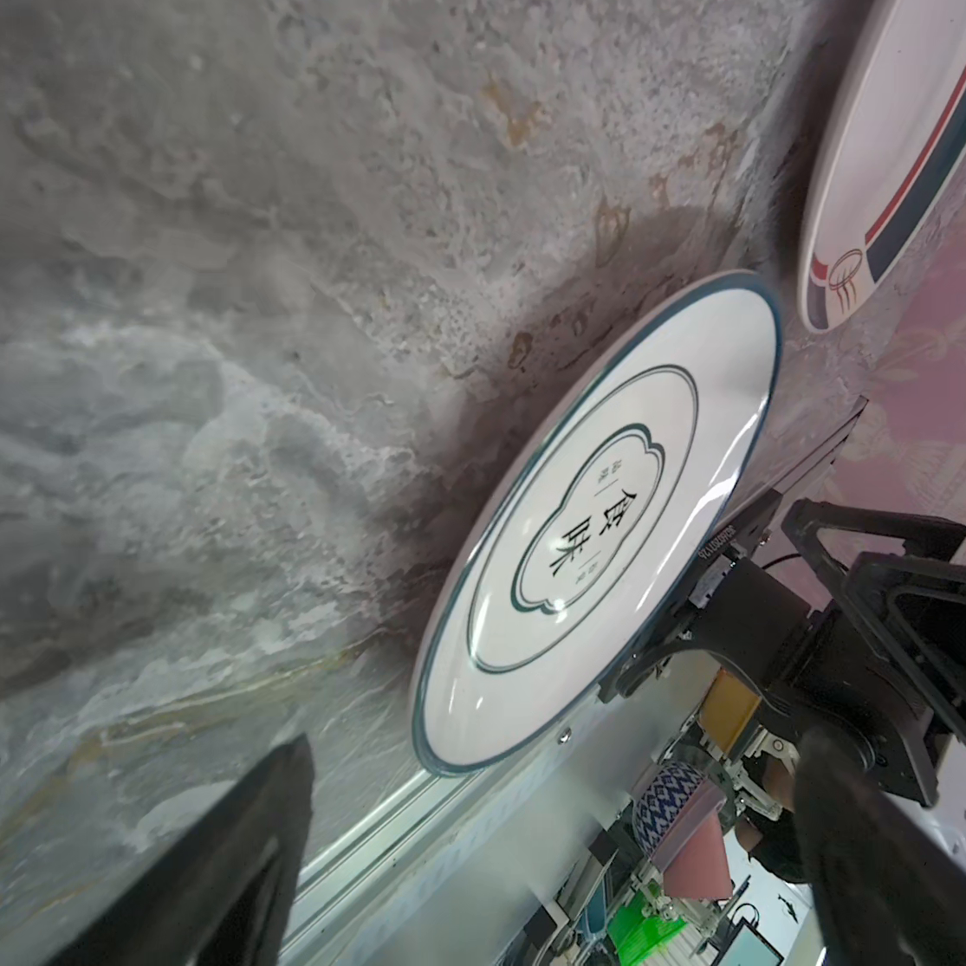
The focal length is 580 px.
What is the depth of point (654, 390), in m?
0.186
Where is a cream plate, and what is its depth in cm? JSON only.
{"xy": [608, 502], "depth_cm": 20.5}
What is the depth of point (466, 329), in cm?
11.9
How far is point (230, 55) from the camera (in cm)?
6.8
